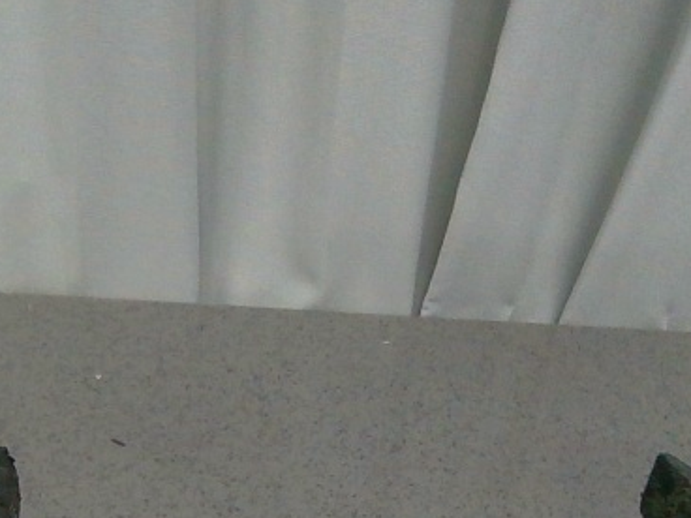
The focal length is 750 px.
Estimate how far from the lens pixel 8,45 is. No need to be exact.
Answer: Pixel 8,45 sits about 22 in away.
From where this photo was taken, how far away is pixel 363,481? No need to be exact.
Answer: Somewhere near 19 in.
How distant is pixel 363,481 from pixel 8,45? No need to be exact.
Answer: Straight line: 16 in.
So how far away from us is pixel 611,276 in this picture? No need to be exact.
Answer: About 27 in from the camera.
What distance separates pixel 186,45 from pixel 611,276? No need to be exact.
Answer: About 16 in apart.
